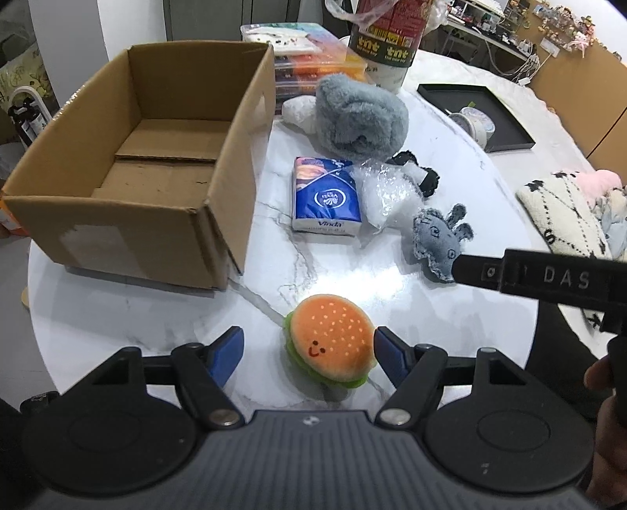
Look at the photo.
(1) Say which is nearer to the lens: pixel 90,241 or pixel 449,325.
Solution: pixel 90,241
(2) What depth would a depth sensor at the camera report for pixel 497,357? (Unit: centimeters) Digits only.
Solution: 8
(3) distance from pixel 449,325 to pixel 166,310? (Unit: centimeters) Digits only.
Solution: 22
(4) Does pixel 303,200 lie farther from the camera than pixel 276,107? Yes or no?
Solution: No
(5) Measure pixel 276,107 to pixel 421,96, straight line. (Unit: centimeters) Digits only.
Solution: 85
